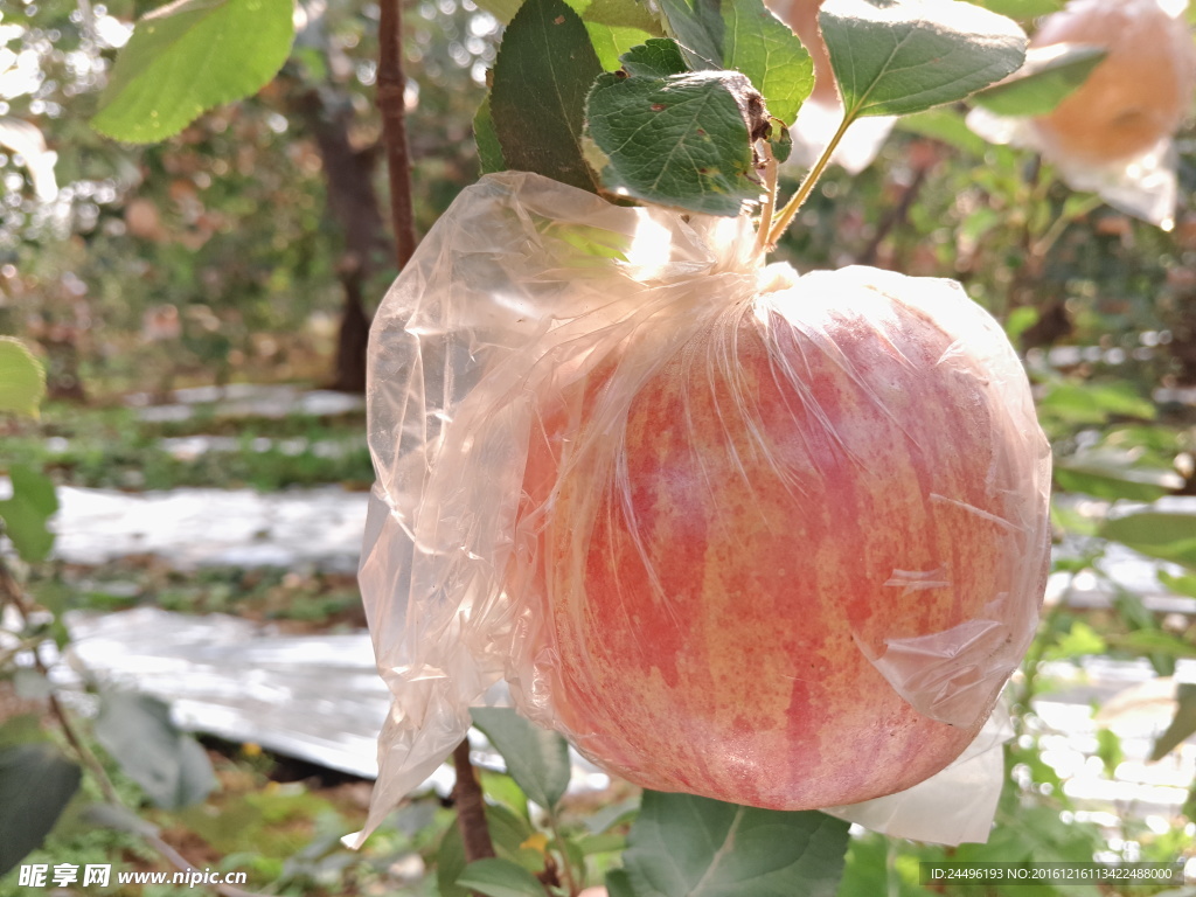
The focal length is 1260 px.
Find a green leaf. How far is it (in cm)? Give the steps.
Position in the image: (675, 134)
Edges: (592, 90), (760, 188)
Apparent span = sqrt((760 - 592)^2 + (188 - 90)^2) = 194 px
True span: about 2.7 cm
Distance = focal length * true span / apparent span = 1260 * 2.7 / 194 = 17.5 cm
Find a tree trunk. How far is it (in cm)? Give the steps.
Position in the image: (350, 220)
Edges: (332, 89), (362, 390)
Apparent span = sqrt((362 - 332)^2 + (390 - 89)^2) = 302 px
True span: about 51.3 cm
Distance = focal length * true span / apparent span = 1260 * 51.3 / 302 = 214.0 cm
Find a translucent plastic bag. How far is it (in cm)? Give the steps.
Position in the image: (777, 527)
Edges: (369, 393), (1035, 621)
Apparent span = sqrt((1035 - 369)^2 + (621 - 393)^2) = 704 px
True span: about 11.7 cm
Distance = focal length * true span / apparent span = 1260 * 11.7 / 704 = 20.9 cm
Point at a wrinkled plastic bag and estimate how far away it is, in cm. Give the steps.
Position in the image: (595, 345)
Edges: (369, 402), (1044, 569)
Apparent span = sqrt((1044 - 369)^2 + (569 - 402)^2) = 695 px
True span: about 12.6 cm
Distance = focal length * true span / apparent span = 1260 * 12.6 / 695 = 22.8 cm
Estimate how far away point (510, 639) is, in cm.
23.2
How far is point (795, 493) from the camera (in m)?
0.195
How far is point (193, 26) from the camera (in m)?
0.272
